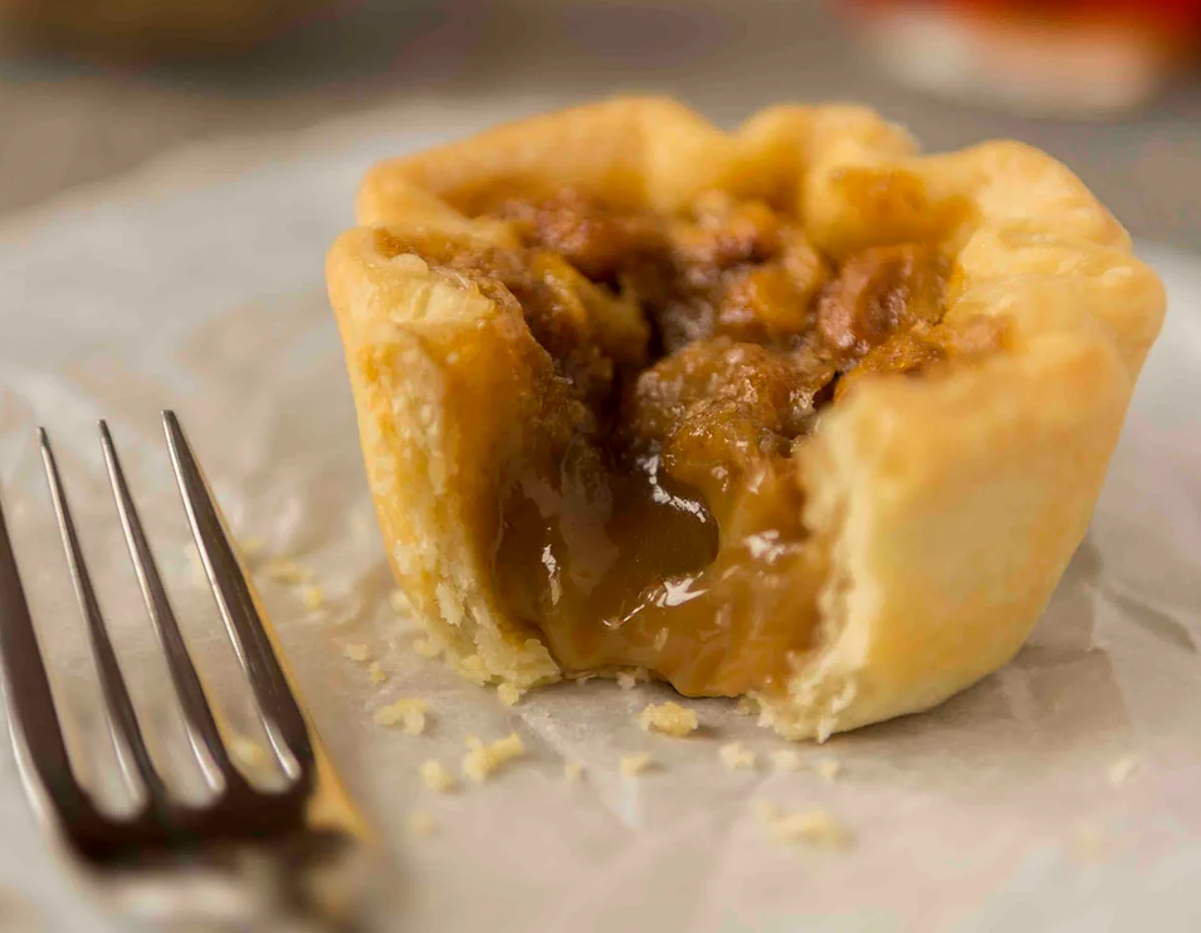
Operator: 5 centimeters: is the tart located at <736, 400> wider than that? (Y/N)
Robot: Y
